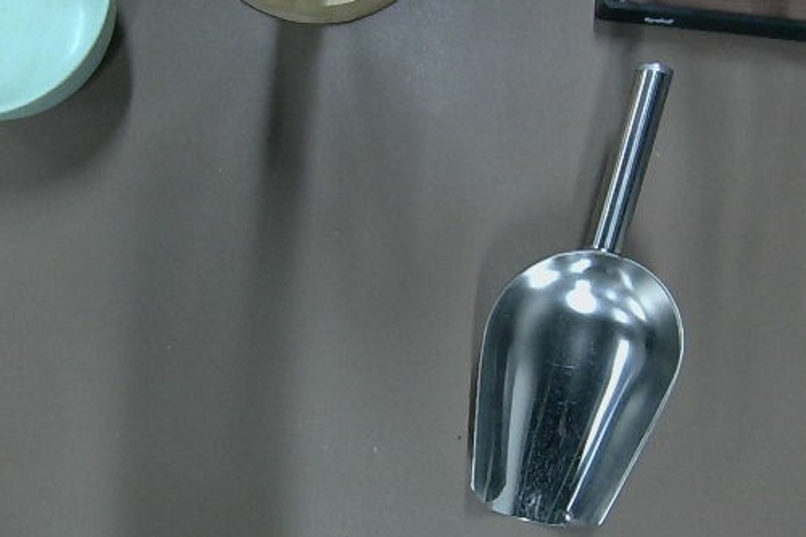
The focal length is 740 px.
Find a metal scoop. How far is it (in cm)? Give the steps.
Location: (581, 355)
Opposite edges: (535, 265), (681, 338)
Size in pixels = sqrt((681 - 535)**2 + (338 - 265)**2) = 163 px
Actual size ~ 8.0 cm
Distance = focal length * actual size / size in pixels = 740 * 8.0 / 163 = 36.3 cm
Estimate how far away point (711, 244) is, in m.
0.41
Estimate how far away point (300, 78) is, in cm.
41.6
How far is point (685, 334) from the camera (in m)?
0.41
